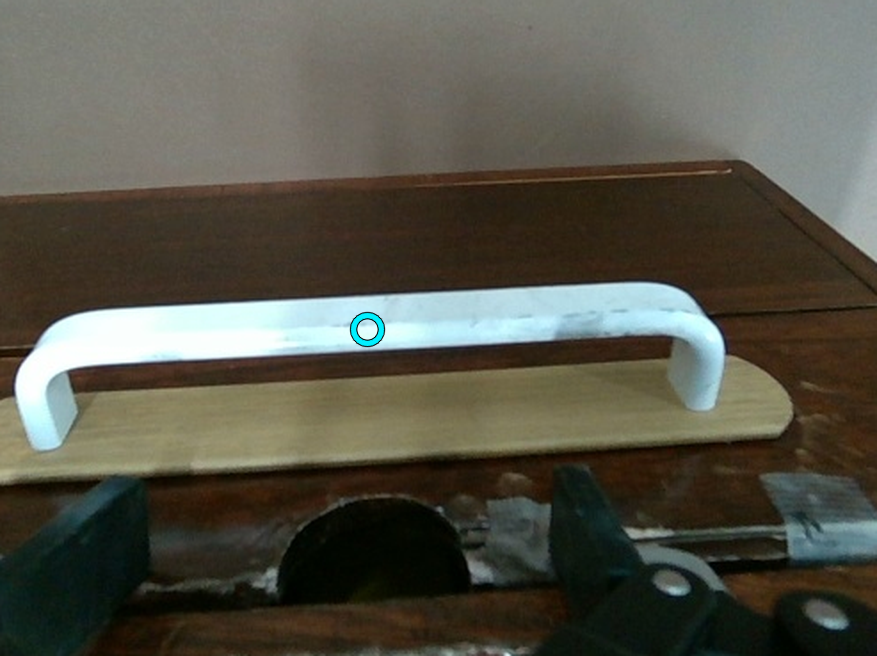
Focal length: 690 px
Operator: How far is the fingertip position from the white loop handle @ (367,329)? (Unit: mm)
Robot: 45 millimetres
